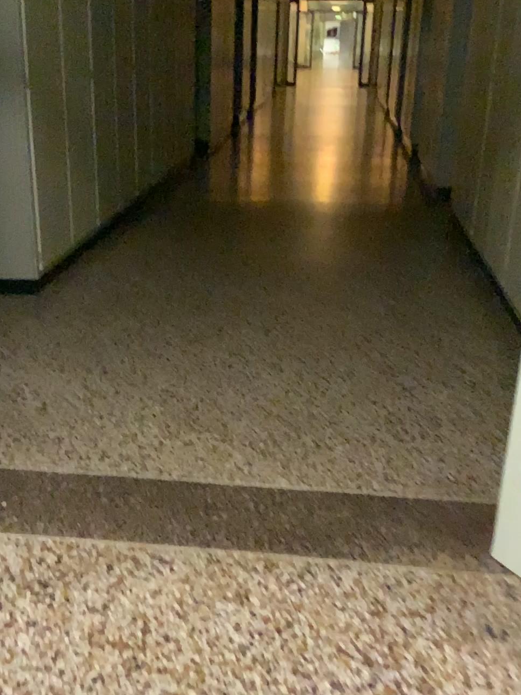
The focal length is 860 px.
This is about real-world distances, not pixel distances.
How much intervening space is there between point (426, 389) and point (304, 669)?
185 cm

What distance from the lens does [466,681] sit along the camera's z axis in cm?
202

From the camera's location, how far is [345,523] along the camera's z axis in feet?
8.77

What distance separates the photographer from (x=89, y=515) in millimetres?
2657

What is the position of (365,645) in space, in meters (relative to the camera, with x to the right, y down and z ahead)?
(0.26, 0.74, 2.13)

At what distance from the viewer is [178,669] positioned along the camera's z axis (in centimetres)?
203

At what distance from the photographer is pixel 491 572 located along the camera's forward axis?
244 cm

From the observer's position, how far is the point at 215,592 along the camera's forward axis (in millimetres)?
2316

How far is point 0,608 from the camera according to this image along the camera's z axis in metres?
2.20

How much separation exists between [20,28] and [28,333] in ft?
5.28

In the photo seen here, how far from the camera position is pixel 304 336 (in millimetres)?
4301

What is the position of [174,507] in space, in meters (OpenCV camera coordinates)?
(-0.27, 0.51, 2.73)

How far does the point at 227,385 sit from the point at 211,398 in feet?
0.49

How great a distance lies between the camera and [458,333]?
441 centimetres

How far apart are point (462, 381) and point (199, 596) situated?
6.25 feet

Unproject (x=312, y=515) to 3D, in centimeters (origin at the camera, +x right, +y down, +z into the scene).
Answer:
(16, 53, 271)
